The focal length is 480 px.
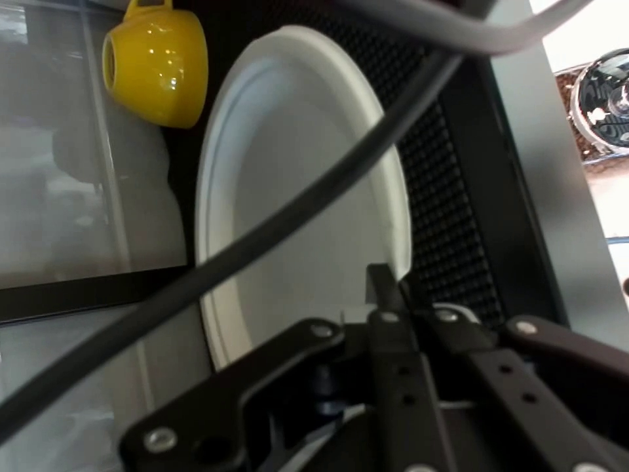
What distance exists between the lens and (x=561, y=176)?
17.7cm

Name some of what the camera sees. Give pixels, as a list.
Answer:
- white plate (310, 249)

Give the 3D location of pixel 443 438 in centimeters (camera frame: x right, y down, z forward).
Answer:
(2.0, 3.2, 7.6)

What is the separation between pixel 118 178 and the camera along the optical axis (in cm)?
44.3

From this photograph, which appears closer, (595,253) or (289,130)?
(595,253)

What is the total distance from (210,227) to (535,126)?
22.6 cm

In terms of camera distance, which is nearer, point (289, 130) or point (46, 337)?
point (289, 130)

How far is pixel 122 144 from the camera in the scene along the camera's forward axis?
45.3 cm

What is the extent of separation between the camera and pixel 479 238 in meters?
0.183

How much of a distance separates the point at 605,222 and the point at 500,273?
71.7 centimetres

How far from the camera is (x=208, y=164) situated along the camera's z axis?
12.70 inches

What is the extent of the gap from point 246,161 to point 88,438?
0.262 m

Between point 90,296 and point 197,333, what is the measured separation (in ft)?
0.330

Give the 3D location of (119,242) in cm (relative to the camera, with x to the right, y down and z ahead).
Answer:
(-17.6, 0.6, 43.1)

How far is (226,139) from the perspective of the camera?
30.7 cm

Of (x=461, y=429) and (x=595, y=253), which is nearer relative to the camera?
(x=461, y=429)

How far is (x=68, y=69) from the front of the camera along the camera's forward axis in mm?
443

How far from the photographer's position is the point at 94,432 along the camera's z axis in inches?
15.20
